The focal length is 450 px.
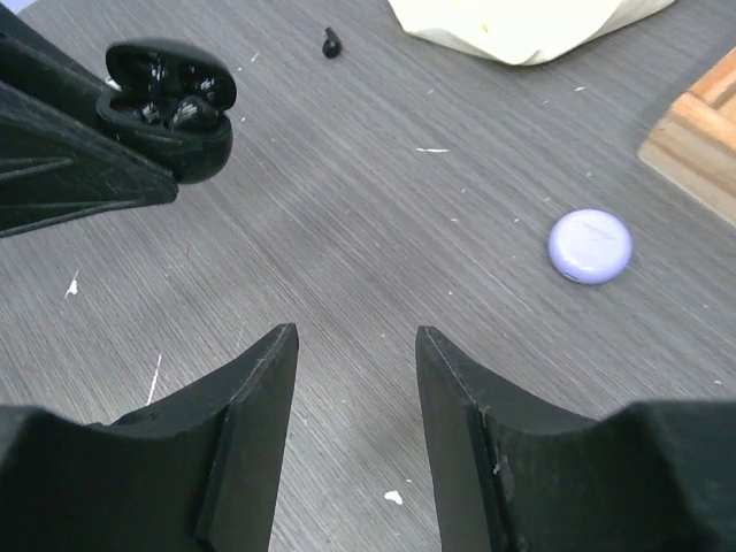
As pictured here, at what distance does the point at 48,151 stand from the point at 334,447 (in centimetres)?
21.3

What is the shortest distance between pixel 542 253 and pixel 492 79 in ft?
0.496

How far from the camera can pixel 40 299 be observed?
0.342m

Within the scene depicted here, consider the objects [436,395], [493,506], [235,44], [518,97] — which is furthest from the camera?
[235,44]

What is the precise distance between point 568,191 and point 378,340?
16.9 cm

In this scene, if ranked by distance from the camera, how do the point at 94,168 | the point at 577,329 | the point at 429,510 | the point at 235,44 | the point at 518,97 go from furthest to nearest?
the point at 235,44 > the point at 518,97 > the point at 577,329 > the point at 429,510 > the point at 94,168

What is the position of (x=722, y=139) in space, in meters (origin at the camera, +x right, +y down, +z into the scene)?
(0.208, -0.082, 0.258)

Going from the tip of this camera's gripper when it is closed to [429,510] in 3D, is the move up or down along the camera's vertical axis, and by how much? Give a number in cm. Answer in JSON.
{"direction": "down", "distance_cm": 11.4}

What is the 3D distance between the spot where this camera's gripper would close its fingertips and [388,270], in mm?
166

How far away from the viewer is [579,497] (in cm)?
4.6

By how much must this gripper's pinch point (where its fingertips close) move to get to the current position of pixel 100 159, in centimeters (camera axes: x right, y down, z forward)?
(-9.3, -6.2, 1.4)

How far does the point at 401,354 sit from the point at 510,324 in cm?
7.2

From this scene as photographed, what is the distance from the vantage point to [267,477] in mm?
109

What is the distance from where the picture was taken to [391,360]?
0.291 m

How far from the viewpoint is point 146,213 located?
1.166ft

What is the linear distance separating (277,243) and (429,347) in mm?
228

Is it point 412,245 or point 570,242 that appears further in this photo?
point 412,245

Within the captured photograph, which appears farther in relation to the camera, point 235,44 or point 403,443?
point 235,44

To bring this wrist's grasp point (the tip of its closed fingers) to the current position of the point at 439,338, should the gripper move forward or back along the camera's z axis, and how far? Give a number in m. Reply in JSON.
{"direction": "back", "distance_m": 0.018}

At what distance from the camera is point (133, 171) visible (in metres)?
0.171

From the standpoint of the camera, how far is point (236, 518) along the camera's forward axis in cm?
8.3

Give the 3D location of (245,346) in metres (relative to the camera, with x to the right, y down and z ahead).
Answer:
(-0.079, 0.045, 0.308)

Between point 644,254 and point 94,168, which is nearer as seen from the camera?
point 94,168

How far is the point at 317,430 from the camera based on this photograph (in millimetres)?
283

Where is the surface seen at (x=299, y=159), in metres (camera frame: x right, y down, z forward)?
(-0.049, -0.095, 0.354)

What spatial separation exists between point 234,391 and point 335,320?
215 mm

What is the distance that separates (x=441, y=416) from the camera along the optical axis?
10.6 centimetres
